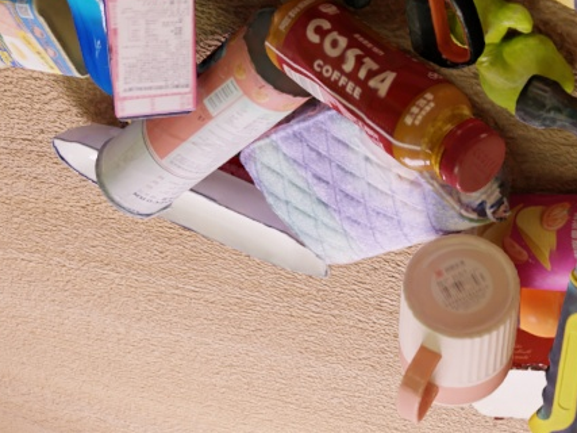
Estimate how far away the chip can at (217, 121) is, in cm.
89.8
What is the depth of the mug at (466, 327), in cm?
84.3
